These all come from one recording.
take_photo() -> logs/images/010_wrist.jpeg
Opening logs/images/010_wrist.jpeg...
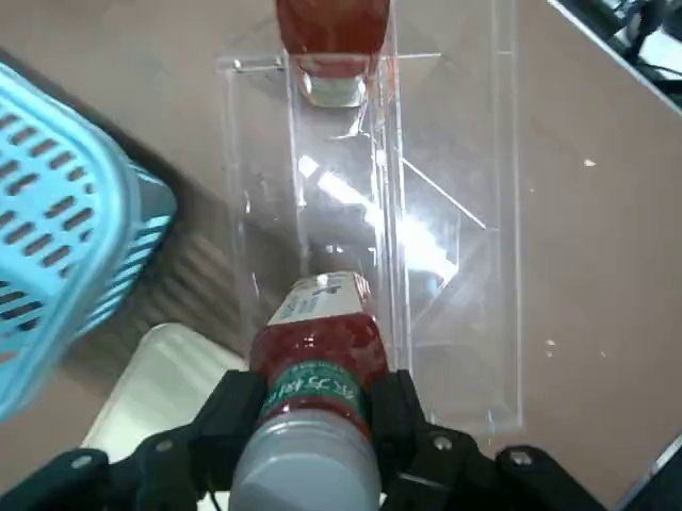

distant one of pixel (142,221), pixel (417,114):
pixel (417,114)
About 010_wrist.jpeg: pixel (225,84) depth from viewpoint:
41.8 cm
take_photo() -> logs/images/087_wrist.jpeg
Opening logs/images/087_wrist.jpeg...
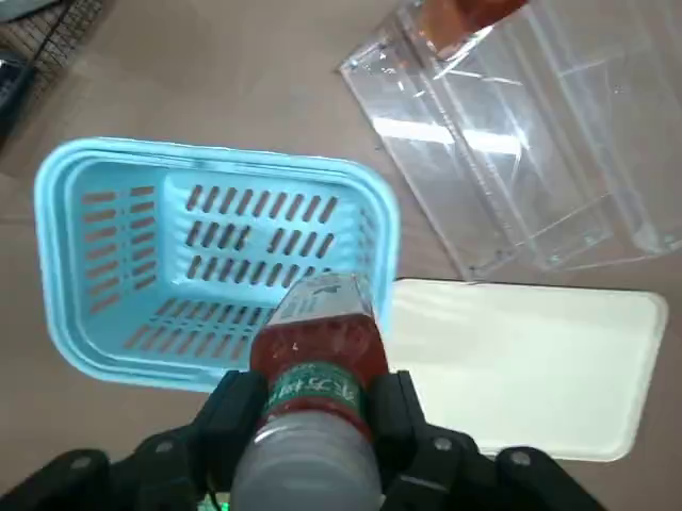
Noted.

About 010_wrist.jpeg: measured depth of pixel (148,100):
41.9 cm
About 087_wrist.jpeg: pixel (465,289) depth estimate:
55.2 cm
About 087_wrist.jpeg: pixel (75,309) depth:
40.1 cm
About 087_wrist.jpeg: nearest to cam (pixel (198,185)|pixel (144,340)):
pixel (144,340)
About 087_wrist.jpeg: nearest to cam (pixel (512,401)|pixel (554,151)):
pixel (554,151)
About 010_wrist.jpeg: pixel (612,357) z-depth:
45.5 cm
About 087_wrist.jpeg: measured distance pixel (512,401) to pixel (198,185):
52.9 cm
